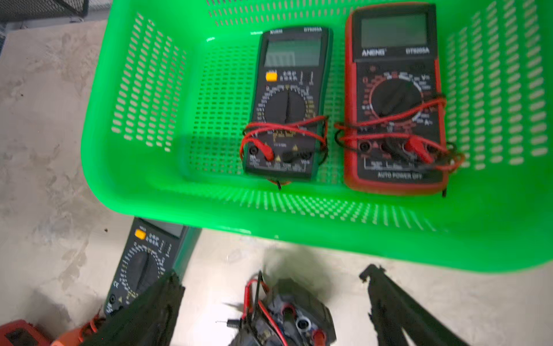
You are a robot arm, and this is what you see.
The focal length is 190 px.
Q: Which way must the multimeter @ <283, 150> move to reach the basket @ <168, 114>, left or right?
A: left
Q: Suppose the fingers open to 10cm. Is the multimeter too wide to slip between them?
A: no
